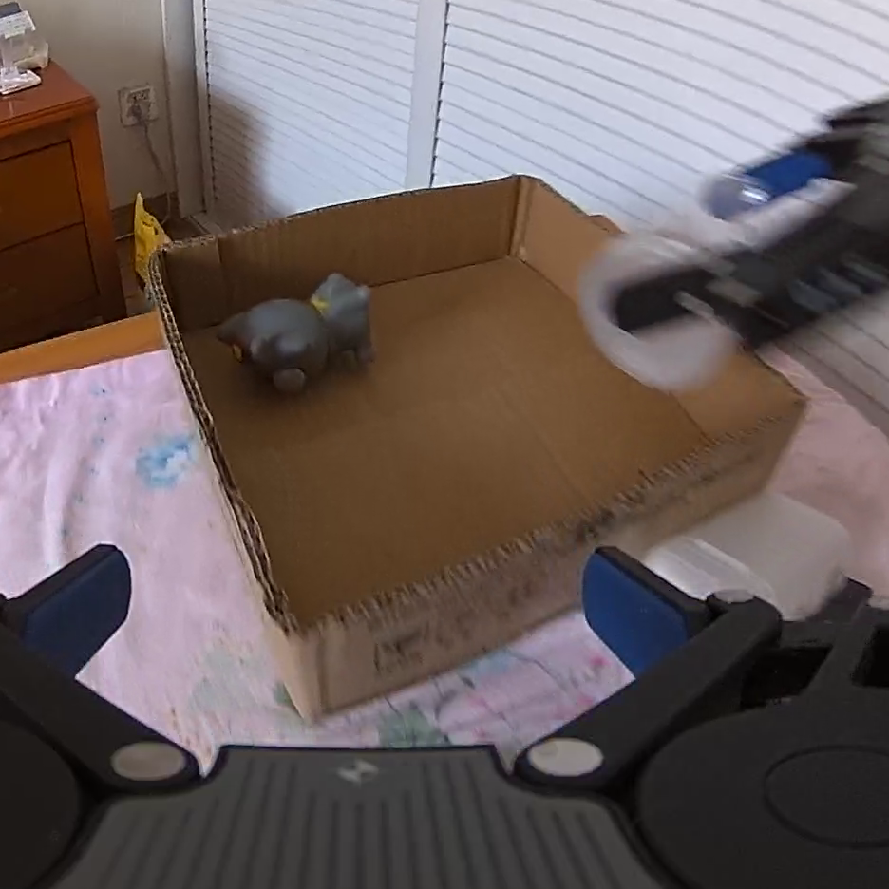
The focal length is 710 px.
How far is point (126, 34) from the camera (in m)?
1.293
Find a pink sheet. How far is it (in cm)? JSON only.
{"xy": [3, 482], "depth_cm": 33.3}
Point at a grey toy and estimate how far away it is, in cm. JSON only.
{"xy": [288, 341], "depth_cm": 34.1}
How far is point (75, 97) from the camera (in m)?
0.959
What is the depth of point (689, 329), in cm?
20.0
